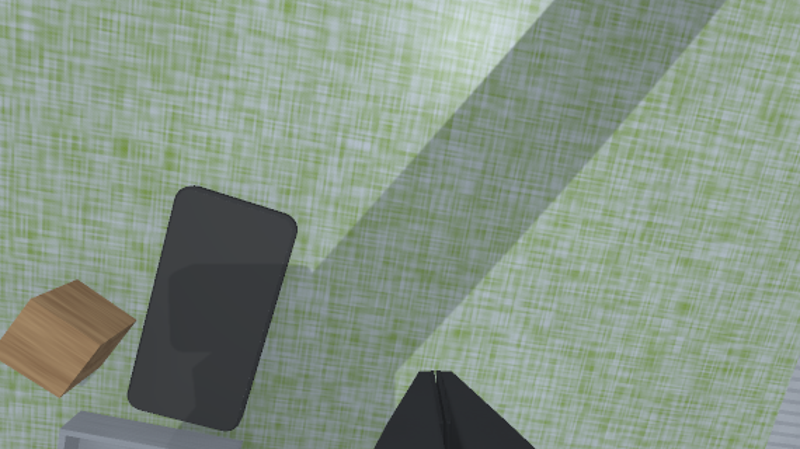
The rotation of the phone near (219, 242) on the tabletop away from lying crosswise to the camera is 72°.
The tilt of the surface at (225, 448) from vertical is 0°.
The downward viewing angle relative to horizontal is 80°.
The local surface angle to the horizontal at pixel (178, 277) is 0°.
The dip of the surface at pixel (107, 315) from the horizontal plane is 90°.
